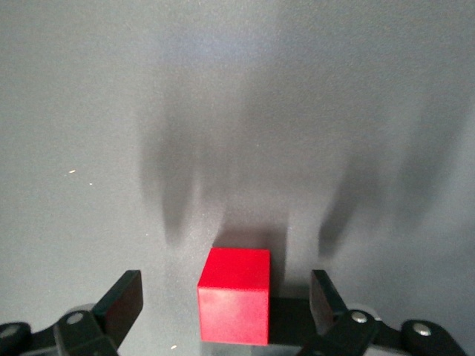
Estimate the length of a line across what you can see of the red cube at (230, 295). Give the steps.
Actual size ≈ 3.3 cm
Endpoints: (197, 295), (269, 297)
Size in pixels = sqrt((269 - 197)^2 + (297 - 295)^2) = 72 px
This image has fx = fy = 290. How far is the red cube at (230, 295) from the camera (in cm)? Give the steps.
Distance from the camera = focal length * actual size / size in pixels = 290 * 3.3 / 72 = 13.3 cm
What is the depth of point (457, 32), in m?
0.122
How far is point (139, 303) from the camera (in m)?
0.146
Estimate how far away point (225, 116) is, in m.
0.141
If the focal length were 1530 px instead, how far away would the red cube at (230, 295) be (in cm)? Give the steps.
Distance from the camera = focal length * actual size / size in pixels = 1530 * 3.3 / 72 = 70.1 cm
